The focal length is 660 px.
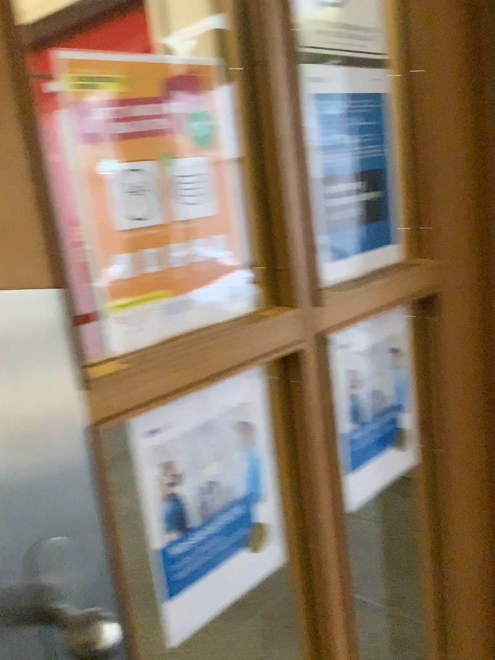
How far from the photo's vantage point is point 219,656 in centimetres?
201

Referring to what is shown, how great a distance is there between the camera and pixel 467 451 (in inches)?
49.0

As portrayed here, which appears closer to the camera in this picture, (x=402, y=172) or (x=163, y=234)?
(x=163, y=234)

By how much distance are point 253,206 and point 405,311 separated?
1.10 feet

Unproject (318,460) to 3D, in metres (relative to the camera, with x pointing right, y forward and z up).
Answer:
(0.10, 0.93, -0.18)

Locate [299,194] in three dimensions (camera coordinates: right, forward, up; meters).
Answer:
(0.07, 0.85, 0.17)

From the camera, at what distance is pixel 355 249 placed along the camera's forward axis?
3.27 feet

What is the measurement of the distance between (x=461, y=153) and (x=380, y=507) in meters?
1.17

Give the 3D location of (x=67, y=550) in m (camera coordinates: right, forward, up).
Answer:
(-0.17, 0.64, -0.21)

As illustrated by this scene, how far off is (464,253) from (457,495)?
18.0 inches

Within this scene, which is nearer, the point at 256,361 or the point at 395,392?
the point at 256,361

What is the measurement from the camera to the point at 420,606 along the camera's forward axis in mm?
1549

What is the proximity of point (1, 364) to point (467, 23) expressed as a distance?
94 cm

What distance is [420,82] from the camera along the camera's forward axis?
106cm

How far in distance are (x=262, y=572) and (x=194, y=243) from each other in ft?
1.52

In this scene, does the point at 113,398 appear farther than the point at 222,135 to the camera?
No

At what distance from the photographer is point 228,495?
83 centimetres

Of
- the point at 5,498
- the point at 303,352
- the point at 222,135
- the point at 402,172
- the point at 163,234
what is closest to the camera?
the point at 5,498

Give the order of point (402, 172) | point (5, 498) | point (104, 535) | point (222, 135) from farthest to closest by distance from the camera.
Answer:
point (402, 172), point (222, 135), point (104, 535), point (5, 498)

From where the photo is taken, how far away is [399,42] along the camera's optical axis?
1.03 metres

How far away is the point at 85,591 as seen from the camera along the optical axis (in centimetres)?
64

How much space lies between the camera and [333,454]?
0.94m

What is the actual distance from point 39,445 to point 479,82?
37.6 inches
